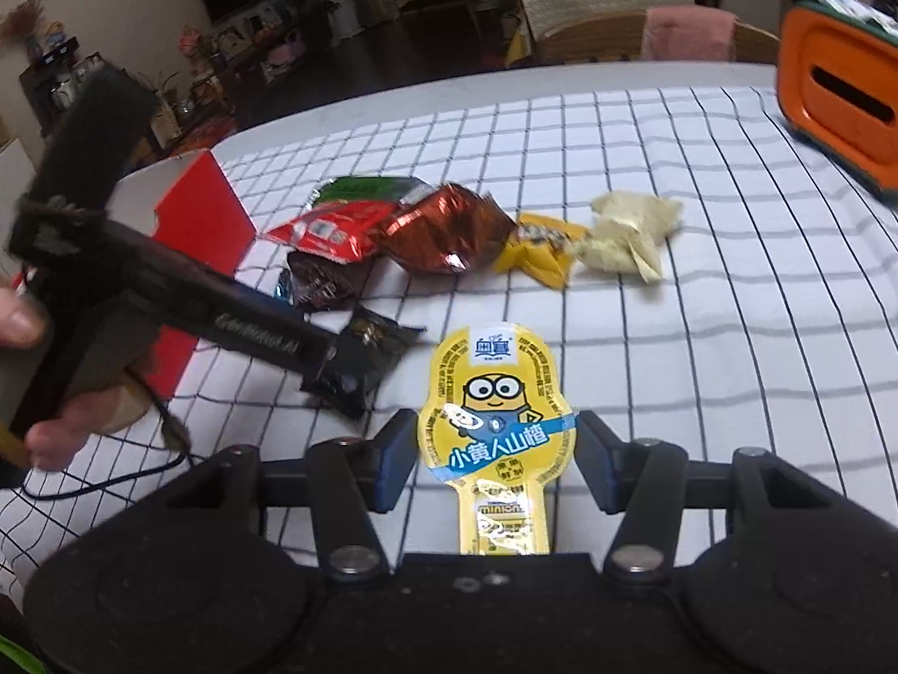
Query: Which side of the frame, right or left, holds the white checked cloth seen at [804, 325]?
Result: right
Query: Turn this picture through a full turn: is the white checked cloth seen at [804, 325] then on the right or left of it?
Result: right
